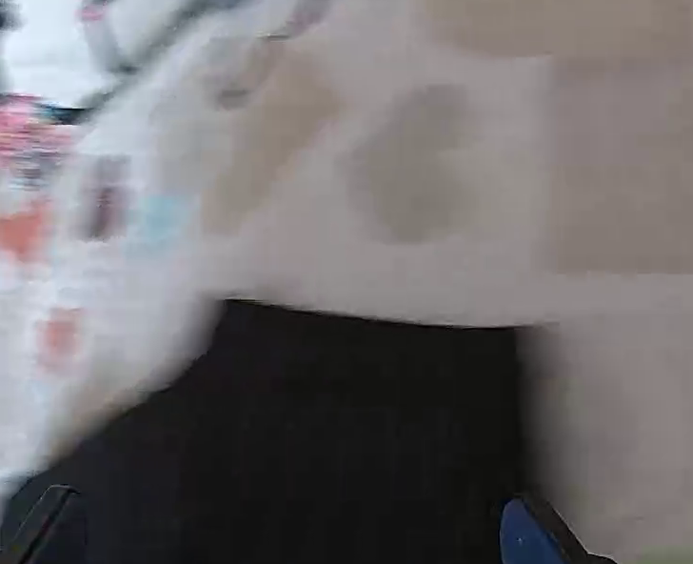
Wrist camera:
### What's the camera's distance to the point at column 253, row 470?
around 0.213 m

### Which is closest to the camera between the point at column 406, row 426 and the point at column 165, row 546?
the point at column 406, row 426

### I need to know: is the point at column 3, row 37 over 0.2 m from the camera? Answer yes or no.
yes

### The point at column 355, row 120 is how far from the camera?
around 0.268 m

